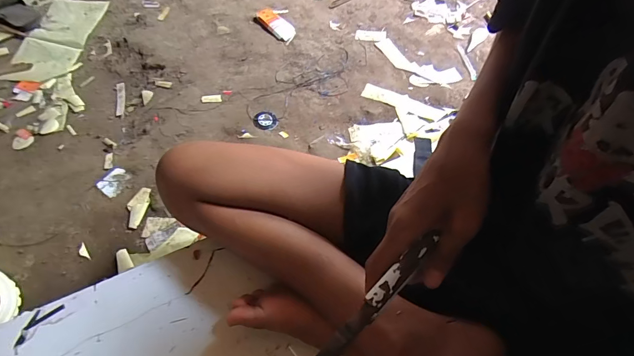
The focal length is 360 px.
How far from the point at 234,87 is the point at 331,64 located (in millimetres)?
247

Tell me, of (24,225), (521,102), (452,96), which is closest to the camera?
(521,102)

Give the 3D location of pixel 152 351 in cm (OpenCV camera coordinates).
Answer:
(-21.7, 22.9, 46.4)

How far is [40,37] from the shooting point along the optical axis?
105.4cm

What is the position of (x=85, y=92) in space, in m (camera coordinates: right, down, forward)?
(-0.606, -0.224, 0.949)

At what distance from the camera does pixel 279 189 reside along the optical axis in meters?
0.465

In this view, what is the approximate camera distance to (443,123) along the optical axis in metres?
0.803

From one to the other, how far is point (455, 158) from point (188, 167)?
337 millimetres

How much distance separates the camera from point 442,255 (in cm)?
30.3

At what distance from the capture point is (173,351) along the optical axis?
46.4 cm

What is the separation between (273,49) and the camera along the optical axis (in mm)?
948

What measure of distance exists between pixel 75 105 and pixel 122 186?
343mm

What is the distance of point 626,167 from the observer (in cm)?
22.4

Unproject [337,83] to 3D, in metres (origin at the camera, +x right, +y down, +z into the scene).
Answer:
(0.049, -0.228, 0.872)

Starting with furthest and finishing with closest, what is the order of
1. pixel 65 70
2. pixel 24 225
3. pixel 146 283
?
1. pixel 65 70
2. pixel 24 225
3. pixel 146 283

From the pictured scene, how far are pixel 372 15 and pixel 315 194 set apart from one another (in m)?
0.744

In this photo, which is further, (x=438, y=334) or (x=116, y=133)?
(x=116, y=133)

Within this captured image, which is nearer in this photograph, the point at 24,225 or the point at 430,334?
the point at 430,334

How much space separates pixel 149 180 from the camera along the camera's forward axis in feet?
2.402

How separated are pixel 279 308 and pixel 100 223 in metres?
0.464

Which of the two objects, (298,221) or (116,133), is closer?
(298,221)

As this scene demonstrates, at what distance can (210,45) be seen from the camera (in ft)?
3.161
